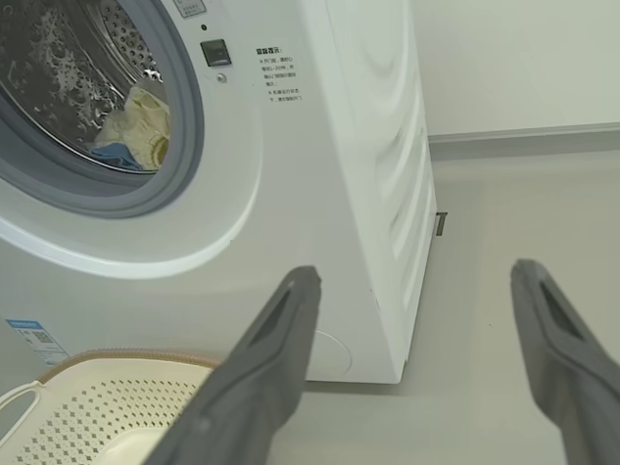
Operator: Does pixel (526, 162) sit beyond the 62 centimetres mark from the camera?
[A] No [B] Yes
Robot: B
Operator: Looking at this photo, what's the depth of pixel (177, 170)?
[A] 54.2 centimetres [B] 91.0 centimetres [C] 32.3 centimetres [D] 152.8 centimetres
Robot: A
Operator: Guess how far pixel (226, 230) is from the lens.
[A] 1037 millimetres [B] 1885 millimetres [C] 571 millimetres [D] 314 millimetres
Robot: C
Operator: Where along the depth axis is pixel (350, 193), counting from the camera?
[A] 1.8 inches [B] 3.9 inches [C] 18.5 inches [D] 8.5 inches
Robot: C
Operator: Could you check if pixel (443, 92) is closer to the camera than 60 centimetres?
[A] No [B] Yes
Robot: A
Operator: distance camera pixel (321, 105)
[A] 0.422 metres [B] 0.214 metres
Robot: A
